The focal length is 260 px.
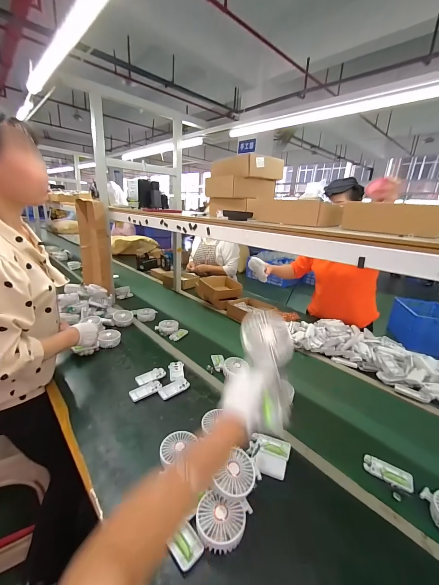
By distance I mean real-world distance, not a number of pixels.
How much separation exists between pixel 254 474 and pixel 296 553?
13.2cm

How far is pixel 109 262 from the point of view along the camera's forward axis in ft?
4.33

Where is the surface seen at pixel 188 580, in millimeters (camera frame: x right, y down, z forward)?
(-51, 464, 410)

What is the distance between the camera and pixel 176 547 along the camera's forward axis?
1.447ft

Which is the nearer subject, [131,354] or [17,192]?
[17,192]

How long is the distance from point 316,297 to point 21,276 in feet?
4.16

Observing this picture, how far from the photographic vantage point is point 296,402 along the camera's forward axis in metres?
0.77

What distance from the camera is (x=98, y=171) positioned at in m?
1.20

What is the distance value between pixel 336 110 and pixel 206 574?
144.0 cm

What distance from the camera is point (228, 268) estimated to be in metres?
2.07

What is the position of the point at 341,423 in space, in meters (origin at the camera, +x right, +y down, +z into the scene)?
(0.341, 0.368, 0.715)

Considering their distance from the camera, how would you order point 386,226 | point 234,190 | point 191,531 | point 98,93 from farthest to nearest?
point 98,93, point 234,190, point 386,226, point 191,531

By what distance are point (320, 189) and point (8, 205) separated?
0.90 meters

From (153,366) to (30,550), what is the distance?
2.313 feet

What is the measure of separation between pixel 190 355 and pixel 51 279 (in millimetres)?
540

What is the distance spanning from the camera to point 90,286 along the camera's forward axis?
124.7cm

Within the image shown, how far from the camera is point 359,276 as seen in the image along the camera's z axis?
116.6cm

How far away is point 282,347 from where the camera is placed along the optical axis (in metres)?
0.45

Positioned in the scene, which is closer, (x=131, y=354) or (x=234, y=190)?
(x=234, y=190)

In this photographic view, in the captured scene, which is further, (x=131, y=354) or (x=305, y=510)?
(x=131, y=354)

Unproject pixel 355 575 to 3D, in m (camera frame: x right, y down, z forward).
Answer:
(0.222, 0.462, 0.416)

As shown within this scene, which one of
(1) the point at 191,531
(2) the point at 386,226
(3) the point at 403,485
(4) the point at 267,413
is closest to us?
(4) the point at 267,413

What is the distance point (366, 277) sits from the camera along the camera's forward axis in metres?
1.16
